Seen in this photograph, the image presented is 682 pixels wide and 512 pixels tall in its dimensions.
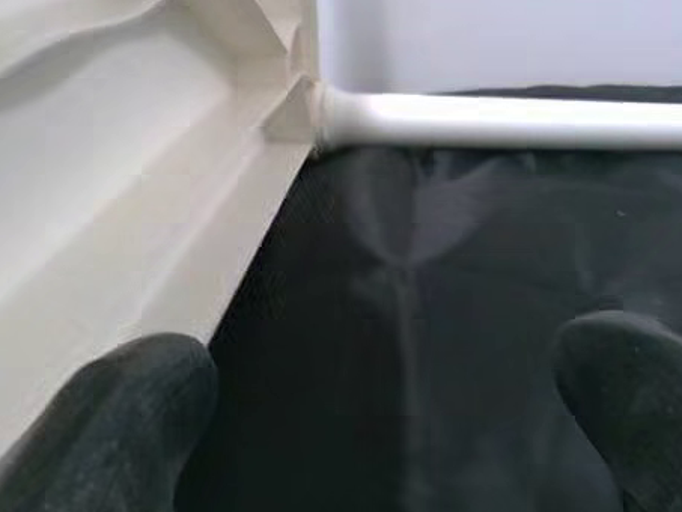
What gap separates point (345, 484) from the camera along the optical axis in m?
0.224

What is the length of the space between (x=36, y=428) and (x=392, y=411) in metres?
0.208

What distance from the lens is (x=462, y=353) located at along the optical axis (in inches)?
11.71

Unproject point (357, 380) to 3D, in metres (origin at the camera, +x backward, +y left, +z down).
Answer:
(-0.280, -0.008, 0.058)

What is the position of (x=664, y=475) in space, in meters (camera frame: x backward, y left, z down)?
(-0.072, -0.039, 0.027)

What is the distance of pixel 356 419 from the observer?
0.256m

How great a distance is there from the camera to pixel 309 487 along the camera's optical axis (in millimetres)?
224

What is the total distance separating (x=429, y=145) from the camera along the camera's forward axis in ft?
1.764

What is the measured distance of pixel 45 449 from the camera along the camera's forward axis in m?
0.062

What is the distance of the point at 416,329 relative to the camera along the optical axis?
1.043 feet

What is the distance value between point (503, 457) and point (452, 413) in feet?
0.100

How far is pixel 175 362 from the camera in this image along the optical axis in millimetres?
84

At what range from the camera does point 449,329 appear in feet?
1.041

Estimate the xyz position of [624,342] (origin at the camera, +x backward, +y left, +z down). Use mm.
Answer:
(-84, -39, 12)
